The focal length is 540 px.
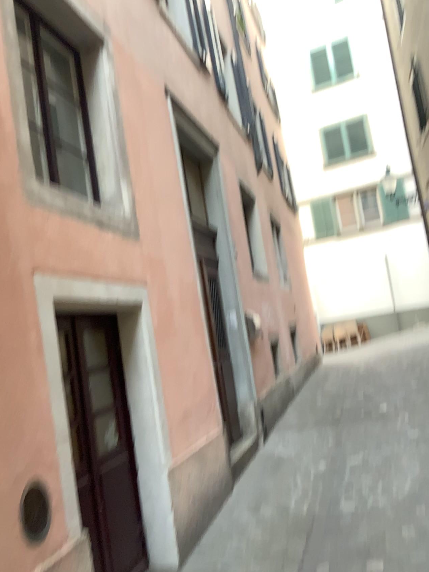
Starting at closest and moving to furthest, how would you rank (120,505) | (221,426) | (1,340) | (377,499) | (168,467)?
1. (1,340)
2. (120,505)
3. (168,467)
4. (377,499)
5. (221,426)

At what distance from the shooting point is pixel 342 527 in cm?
365

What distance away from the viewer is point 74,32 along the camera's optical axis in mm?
3575

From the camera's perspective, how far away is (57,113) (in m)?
3.79

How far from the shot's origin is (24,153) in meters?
2.48

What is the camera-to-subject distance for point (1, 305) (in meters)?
2.12

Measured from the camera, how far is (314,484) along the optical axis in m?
4.54

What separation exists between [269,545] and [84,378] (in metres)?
1.66

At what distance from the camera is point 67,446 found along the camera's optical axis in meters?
2.39

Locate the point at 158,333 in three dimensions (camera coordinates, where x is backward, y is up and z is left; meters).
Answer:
(-3.70, -0.32, 0.38)

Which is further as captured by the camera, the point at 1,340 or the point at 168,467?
the point at 168,467

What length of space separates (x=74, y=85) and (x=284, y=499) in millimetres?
3505

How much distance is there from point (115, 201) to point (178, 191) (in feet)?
4.15

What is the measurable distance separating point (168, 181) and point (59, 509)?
2873mm

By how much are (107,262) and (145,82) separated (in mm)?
2016

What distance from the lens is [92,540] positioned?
9.41ft

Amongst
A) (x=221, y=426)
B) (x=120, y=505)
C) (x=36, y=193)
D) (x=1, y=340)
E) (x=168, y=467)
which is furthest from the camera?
(x=221, y=426)

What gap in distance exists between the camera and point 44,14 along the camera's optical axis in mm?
3198

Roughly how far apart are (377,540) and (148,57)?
422cm

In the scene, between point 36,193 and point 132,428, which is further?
point 132,428

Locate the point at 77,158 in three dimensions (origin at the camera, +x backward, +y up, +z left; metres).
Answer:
(-3.82, 0.89, 0.96)

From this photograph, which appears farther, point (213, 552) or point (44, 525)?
point (213, 552)

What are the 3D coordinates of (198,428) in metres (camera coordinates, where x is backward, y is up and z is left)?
(-4.17, -1.10, 0.12)
